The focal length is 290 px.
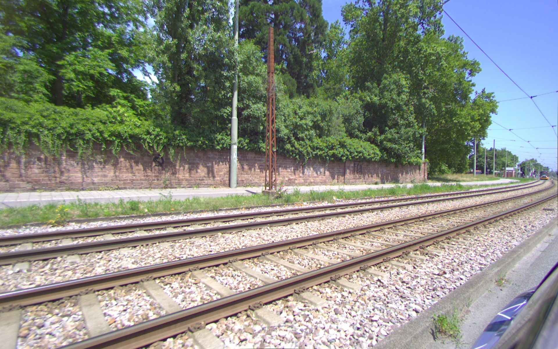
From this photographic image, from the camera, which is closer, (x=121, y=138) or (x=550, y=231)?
(x=550, y=231)

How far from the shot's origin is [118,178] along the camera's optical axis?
513 inches

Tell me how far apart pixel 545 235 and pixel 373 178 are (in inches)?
761

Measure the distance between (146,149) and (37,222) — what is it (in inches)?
284

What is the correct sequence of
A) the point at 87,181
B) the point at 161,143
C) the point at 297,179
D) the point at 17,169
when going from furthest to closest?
the point at 297,179, the point at 161,143, the point at 87,181, the point at 17,169

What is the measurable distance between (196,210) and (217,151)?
7.35 m

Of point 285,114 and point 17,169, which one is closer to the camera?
point 17,169

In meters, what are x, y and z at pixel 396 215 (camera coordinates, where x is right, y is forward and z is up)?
(3.82, 9.11, -1.36)

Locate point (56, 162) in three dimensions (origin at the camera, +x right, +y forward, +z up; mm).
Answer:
(-8805, 11594, 350)

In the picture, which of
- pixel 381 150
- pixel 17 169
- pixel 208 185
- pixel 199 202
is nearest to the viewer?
pixel 199 202

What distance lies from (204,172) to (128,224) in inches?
337

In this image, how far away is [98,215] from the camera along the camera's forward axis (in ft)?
24.7

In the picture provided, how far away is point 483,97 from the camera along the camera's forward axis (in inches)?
1371

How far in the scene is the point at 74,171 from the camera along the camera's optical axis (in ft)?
39.4

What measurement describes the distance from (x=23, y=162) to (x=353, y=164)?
2073 centimetres

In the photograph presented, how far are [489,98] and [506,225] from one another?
37.8m

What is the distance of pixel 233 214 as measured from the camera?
26.6 ft

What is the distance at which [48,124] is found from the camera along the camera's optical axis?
36.8ft

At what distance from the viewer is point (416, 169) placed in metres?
31.1

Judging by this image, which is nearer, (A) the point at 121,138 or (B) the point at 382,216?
(B) the point at 382,216

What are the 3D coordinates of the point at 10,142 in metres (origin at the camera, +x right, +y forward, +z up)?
(-9.81, 10.70, 1.04)

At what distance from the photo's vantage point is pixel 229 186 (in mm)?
16412

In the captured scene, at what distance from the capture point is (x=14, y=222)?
651 centimetres
